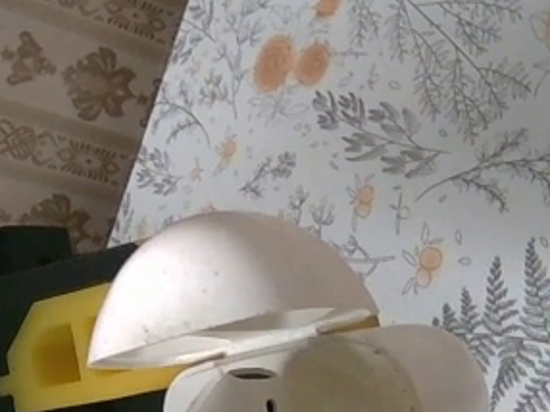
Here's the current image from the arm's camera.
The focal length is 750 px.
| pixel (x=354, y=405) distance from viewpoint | 10.6 cm |
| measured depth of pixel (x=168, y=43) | 71.1 cm |
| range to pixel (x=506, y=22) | 37.8 cm |
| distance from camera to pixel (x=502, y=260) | 35.1 cm |
